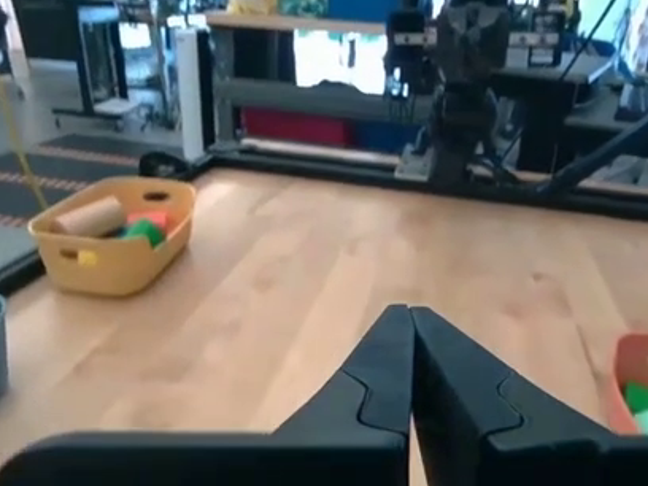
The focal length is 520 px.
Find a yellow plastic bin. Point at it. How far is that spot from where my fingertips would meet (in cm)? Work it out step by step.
Where the fingertips would meet: at (407, 338), depth ≈ 11.0 cm
Yellow plastic bin: at (107, 267), depth ≈ 42.8 cm
Ahead = object depth - fingertip depth = 42.8 - 11.0 = 31.8 cm
Right of the fingertips ≈ -22.1 cm
Down from the fingertips ≈ -0.3 cm
Straight-line distance = √(ahead² + right² + down²) = √(31.8² + (-22.1)² + (-0.3)²) = 38.7 cm
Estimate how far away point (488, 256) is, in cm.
57.8
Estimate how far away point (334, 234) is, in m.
0.60
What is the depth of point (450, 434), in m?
0.07
